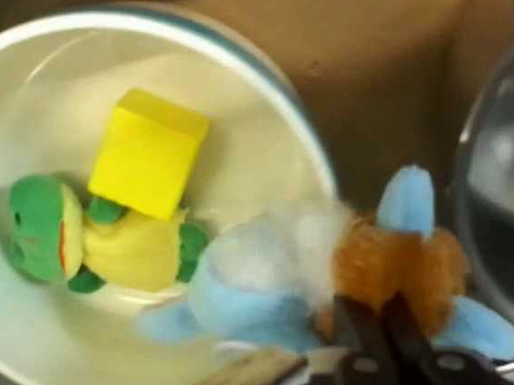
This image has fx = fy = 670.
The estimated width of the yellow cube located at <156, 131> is 3 cm.
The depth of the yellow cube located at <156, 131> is 20 cm.
